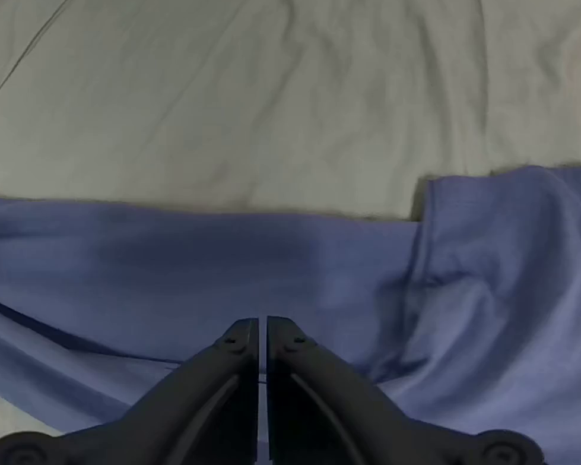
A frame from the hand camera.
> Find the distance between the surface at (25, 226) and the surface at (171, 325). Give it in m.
0.135 m
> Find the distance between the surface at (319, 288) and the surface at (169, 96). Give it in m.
0.174 m
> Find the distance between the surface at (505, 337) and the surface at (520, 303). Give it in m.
0.020 m
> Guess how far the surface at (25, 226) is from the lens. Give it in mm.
189 mm
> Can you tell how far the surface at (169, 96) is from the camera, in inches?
8.8 in
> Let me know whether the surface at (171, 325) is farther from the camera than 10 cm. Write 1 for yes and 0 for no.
1
